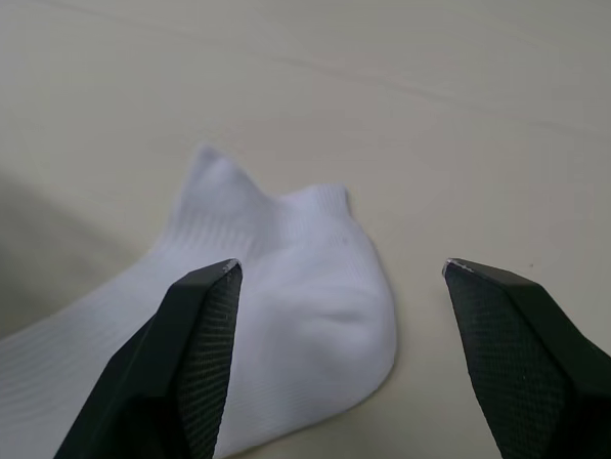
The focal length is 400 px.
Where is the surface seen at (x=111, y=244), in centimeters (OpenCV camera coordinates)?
(-8.7, 0.7, 18.1)

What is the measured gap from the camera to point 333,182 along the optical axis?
189mm

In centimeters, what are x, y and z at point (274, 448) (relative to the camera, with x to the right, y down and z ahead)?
(-0.9, 6.3, 11.5)

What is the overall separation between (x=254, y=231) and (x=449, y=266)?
0.094 meters

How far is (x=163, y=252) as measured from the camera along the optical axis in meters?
0.173

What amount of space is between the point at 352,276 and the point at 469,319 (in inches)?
2.59

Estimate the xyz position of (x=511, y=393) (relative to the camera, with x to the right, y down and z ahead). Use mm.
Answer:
(37, 29, 70)

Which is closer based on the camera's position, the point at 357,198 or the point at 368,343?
the point at 368,343

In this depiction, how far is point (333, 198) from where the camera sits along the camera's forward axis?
0.599ft

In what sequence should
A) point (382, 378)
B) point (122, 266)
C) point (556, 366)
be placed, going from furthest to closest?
point (122, 266) > point (382, 378) > point (556, 366)

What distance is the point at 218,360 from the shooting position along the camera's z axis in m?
0.078

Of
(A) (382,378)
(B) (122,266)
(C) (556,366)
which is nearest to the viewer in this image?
(C) (556,366)

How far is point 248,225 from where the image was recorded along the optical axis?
0.177 meters

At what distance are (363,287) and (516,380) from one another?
0.081 m

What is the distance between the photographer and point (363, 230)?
0.552ft

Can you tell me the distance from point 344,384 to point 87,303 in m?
0.108

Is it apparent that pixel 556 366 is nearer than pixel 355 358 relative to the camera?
Yes

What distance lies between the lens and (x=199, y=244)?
0.173m

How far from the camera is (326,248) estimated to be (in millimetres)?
163

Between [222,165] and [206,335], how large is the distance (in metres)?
0.144

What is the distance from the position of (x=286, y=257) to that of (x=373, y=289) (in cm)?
3.8

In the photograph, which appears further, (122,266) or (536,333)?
(122,266)

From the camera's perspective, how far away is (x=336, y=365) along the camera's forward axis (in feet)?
0.425
